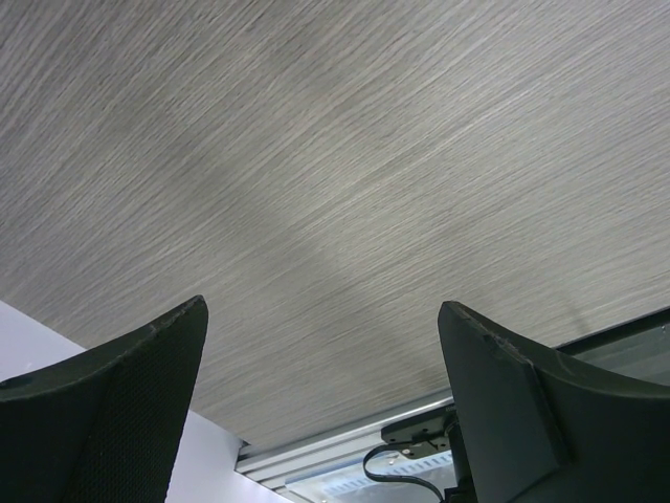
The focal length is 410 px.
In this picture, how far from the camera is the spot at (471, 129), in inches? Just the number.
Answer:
9.2
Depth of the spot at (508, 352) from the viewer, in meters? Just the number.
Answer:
0.094
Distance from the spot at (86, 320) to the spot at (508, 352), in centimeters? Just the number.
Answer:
36.9
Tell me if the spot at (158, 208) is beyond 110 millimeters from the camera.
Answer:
yes
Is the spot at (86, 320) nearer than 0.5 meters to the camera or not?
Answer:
yes
